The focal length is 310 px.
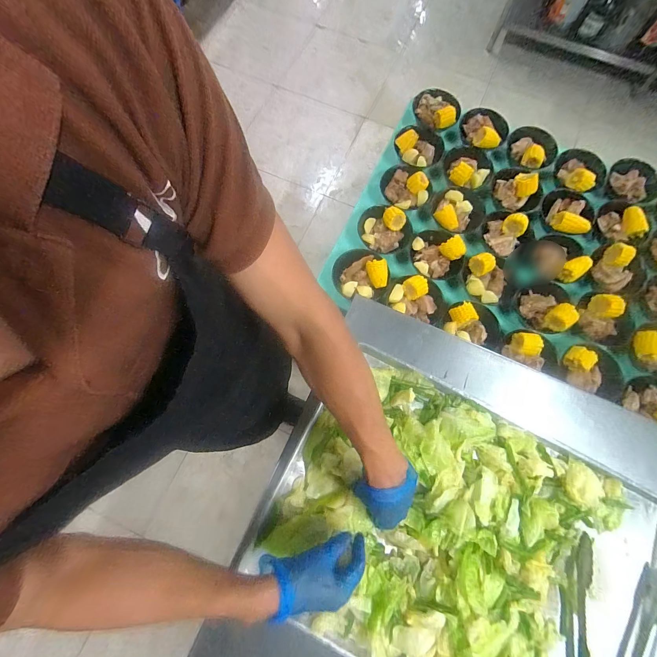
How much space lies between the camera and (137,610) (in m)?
0.338

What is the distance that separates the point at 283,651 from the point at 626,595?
0.576 m

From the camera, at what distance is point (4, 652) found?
1132mm

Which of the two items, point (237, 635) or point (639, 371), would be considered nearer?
point (237, 635)

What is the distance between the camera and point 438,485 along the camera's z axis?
51.5 cm

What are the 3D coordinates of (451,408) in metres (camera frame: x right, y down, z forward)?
(0.227, 0.147, 0.565)

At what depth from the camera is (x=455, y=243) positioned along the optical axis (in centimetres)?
74.6

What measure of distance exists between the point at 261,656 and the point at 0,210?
687mm

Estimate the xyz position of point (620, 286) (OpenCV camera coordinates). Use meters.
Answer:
(0.747, -0.108, 0.782)

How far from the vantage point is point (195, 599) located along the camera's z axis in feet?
1.160

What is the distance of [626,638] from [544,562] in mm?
179

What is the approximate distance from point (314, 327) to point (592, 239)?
2.993 ft

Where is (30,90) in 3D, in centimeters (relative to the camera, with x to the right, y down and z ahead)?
(-11.5, -9.2, 11.8)

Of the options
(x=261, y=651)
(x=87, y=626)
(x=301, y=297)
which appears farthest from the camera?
(x=261, y=651)

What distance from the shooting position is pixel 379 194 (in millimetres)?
827

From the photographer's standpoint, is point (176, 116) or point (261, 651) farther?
point (261, 651)

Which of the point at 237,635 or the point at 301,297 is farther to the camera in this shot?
the point at 237,635

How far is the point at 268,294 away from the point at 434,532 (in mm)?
498

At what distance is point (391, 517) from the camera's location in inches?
16.93

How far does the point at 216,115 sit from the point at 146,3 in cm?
5.2

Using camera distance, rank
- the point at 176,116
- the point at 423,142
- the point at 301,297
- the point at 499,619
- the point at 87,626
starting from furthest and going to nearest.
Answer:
the point at 423,142
the point at 499,619
the point at 87,626
the point at 301,297
the point at 176,116

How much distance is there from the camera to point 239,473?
4.346ft

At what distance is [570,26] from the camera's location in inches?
72.45
